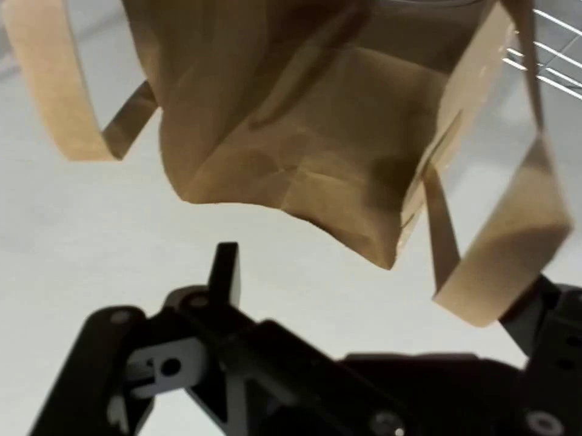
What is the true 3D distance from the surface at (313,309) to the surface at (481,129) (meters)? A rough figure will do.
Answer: I get 0.36 m.
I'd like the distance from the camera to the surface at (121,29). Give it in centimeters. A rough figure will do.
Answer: 60 cm or so.
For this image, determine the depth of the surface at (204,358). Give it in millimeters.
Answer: The depth is 113 mm.
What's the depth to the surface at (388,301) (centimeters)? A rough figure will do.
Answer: Roughly 50 cm from the viewpoint.
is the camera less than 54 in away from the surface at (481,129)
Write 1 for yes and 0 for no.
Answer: 1
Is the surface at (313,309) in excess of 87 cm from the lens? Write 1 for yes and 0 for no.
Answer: 0
